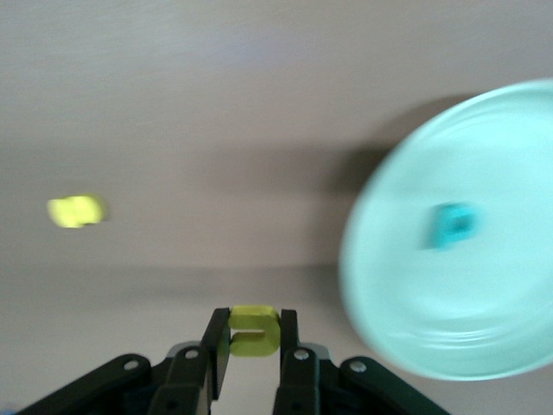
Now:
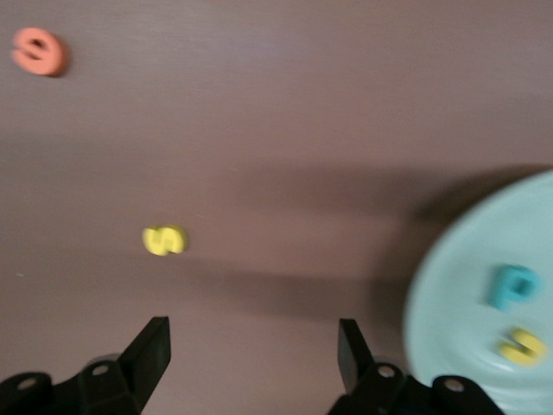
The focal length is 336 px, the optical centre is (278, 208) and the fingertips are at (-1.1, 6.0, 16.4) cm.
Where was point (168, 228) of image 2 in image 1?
[82, 197]
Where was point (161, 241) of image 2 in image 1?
[73, 212]
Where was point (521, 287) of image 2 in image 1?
[461, 224]
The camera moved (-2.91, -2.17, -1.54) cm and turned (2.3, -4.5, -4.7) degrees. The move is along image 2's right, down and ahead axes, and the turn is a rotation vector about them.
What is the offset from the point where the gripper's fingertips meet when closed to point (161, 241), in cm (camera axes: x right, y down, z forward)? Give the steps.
Match in image 1: (73, 212)
Lens distortion: small
Corrected for the turn = (73, 212) rotated by (-2.3, 4.5, 4.7) degrees = (107, 210)
Shift in x = 107 - 161 = -54 px
Pixels from centre = 107 - 278 = -171 px
Depth = (focal length * move right - pixels from centre * move ahead) / shift = (336 * (-2.91) - (-171) * (-1.54)) / (-54) = (-977.76 - 263.34) / (-54) = -1241.1 / (-54) = 23.0 cm
Right of the camera = (x - centre x) * depth / focal length = (161 - 278) * 23.0 / 336 = -8.0 cm
Down from the camera = (y - centre y) * depth / focal length = (241 - 208) * 23.0 / 336 = 2.3 cm
Offset = (right, down, depth) - fingertips = (-8.0, 2.3, 23.0) - (-1.1, 6.0, 16.4) = (-6.9, -3.7, 6.6) cm
Would the fingertips close on that exact spot? no
